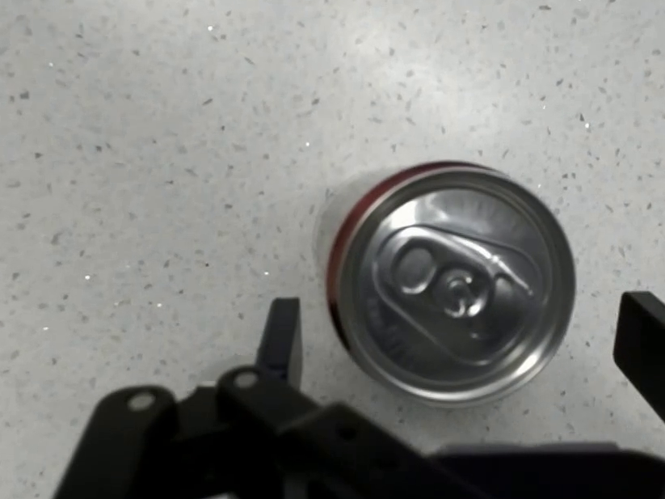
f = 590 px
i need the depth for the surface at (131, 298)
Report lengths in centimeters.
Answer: 22.6cm
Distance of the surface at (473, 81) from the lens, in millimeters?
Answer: 228mm
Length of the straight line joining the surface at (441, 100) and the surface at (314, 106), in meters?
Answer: 0.049m
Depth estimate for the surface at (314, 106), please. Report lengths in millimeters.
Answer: 224mm
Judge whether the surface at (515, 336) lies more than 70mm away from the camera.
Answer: yes
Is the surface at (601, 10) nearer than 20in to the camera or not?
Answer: yes
